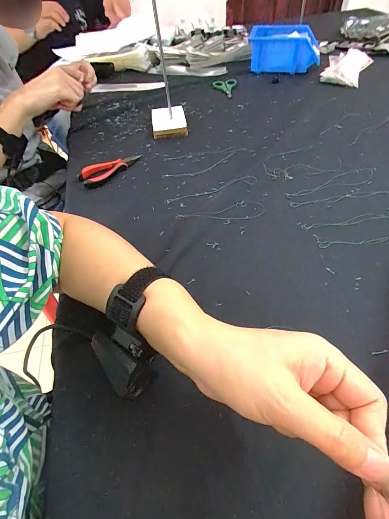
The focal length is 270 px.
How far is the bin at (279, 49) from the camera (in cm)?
71.7
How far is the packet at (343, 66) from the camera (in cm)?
70.4
